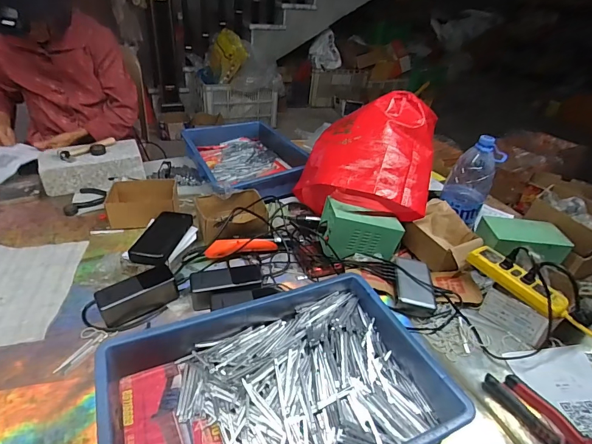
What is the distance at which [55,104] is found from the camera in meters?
1.106

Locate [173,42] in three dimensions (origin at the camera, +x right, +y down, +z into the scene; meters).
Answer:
(-0.811, -1.182, 2.440)

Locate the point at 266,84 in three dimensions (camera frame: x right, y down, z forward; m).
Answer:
(-0.189, -0.893, 2.407)

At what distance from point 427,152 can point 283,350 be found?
1.847 ft

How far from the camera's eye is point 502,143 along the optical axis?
2.116 m

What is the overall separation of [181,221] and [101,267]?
7.13 inches

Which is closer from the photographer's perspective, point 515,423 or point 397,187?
point 515,423

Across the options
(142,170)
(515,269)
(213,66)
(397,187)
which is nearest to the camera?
(515,269)

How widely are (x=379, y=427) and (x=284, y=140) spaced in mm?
818

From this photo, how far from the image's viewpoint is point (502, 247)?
0.760m

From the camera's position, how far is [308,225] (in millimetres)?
859

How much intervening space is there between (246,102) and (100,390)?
2.290m

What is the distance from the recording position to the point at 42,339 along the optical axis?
60.1cm

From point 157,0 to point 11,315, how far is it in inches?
87.05

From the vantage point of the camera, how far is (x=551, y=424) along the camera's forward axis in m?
0.548

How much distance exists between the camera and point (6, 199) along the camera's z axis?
0.918 m

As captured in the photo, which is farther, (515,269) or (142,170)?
(142,170)

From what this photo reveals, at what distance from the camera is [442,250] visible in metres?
0.783

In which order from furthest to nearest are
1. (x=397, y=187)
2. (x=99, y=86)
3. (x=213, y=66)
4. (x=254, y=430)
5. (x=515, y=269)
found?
(x=213, y=66) > (x=99, y=86) > (x=397, y=187) > (x=515, y=269) > (x=254, y=430)

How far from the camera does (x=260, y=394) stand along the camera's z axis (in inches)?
20.83

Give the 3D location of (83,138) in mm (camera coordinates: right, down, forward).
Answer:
(-639, -252, 1112)

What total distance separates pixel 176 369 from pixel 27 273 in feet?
1.258

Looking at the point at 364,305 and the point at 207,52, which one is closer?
the point at 364,305
